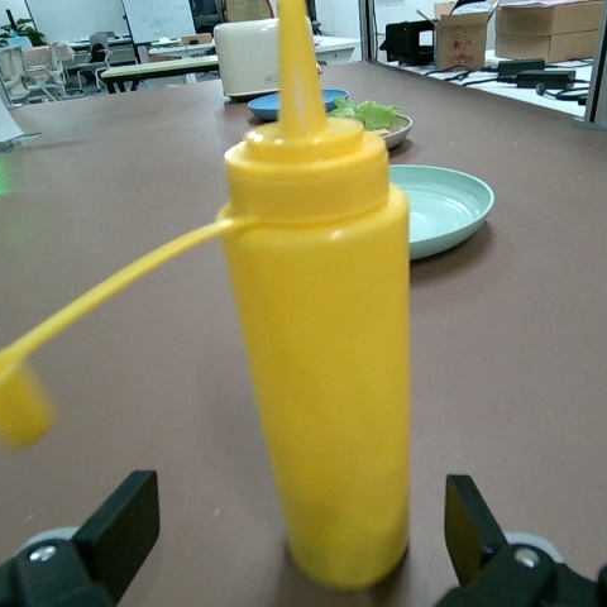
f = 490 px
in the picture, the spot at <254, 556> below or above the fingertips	below
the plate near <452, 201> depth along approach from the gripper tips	31 cm
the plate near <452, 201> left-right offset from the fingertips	12 cm to the right
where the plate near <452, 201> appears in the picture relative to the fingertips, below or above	above
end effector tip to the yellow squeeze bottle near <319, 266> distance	8 cm
